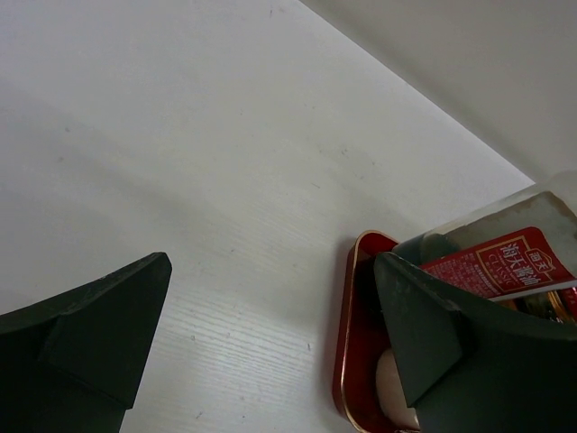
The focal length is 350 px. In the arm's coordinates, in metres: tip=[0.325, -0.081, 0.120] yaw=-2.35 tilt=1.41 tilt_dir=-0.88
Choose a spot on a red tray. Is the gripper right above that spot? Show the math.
Red tray: at (363, 337)
Going straight down, the gripper lands at: (188, 315)
Gap right in the picture ≈ 0.147 m
Gap up in the picture ≈ -0.001 m
Picture right, in the arm's axes = (cos(yaw), sin(yaw)) = (cos(-2.35), sin(-2.35)) = (-0.703, -0.711)
Picture up, in the arm's axes = (-sin(yaw), cos(yaw)) = (0.711, -0.703)
Move = gap right * picture right + gap up * picture up = 0.147 * (-0.703, -0.711) + (-0.001) * (0.711, -0.703) = (-0.104, -0.104) m
Goal = tip + move = (0.325, -0.081) + (-0.104, -0.104) = (0.221, -0.185) m
Distance to move = sqrt((-0.104)^2 + (-0.104)^2) = 0.147 m
Lined up (within 0.02 m)? 0.147 >= 0.02, so no
